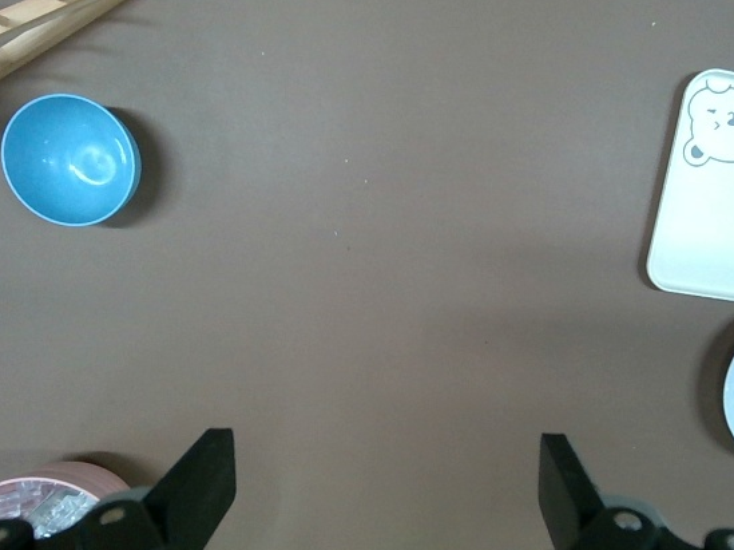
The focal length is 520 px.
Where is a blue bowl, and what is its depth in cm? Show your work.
Location: (71, 159)
Endpoints: (25, 204), (112, 116)
Span in the image = sqrt((112 - 25)^2 + (204 - 116)^2) = 124 px
True span ≈ 13.3 cm
Distance = focal length * true span / span in the image = 520 * 13.3 / 124 = 55.8 cm
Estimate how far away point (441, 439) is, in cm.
65.9
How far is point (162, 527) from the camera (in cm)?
11.5
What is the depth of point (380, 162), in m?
0.601
